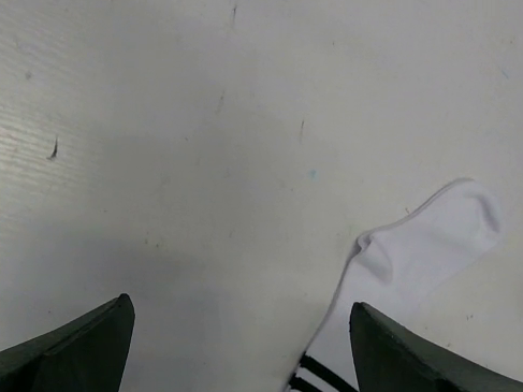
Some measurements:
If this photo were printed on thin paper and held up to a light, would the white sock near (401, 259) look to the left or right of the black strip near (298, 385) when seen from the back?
left

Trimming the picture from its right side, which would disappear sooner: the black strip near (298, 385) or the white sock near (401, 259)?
the white sock

